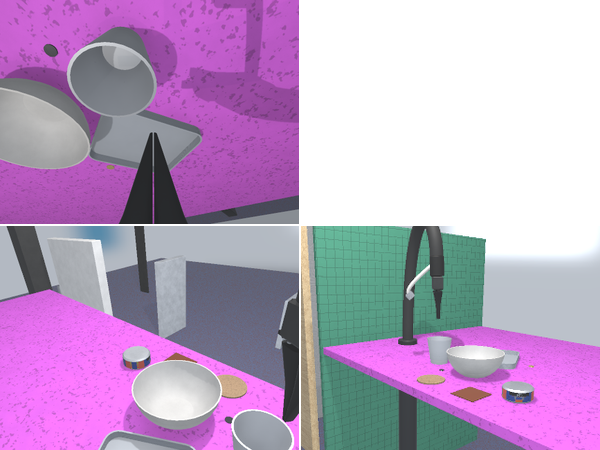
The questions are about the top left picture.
Prompt: From the camera's point of view, how much farther is the tray at pixel (134, 135) than the cup at pixel (113, 74)? Report lengths in meters. Format: JSON
Response: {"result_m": 0.123}

Prompt: I want to know how far the coin at pixel (50, 50) is from the spot at pixel (98, 56). Report lengths in meters. Format: JSON
Response: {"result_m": 0.073}

Prompt: Tell me which of the bowl at pixel (41, 126) and the coin at pixel (50, 50) is more distant from the lens. Format: JSON
Response: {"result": "bowl"}

Prompt: Identify whichever of the spot at pixel (193, 158) and the spot at pixel (228, 67) lies farther from the camera. Format: JSON
Response: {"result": "spot at pixel (193, 158)"}

Prompt: Can you tell how far the spot at pixel (98, 56) is from the camera? Report lengths in meters. Format: JSON
Response: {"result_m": 0.223}

Prompt: depth of the spot at pixel (55, 136)
Report lengths in meters. Format: JSON
Response: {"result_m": 0.338}

Prompt: I want to know how far the spot at pixel (174, 82) is from the camera. Report lengths in meters. Format: JSON
Response: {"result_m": 0.274}

